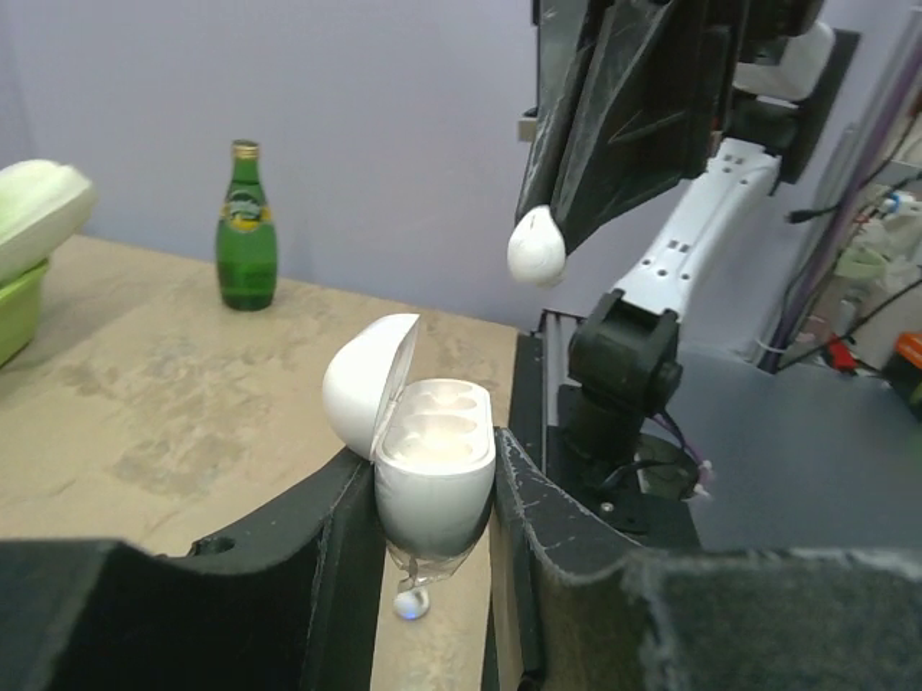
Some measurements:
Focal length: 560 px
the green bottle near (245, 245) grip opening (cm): 6
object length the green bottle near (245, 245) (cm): 19
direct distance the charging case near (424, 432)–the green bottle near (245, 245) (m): 0.57
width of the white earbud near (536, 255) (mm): 15
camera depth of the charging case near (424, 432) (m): 0.12
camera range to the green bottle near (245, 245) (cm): 62
